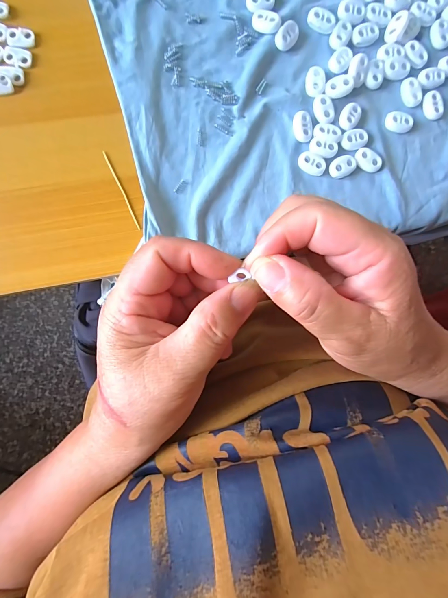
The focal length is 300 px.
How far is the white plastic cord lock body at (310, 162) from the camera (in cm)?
23.5
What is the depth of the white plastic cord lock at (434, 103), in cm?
24.6
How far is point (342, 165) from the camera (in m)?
0.234
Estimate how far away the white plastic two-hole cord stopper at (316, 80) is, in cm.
23.4
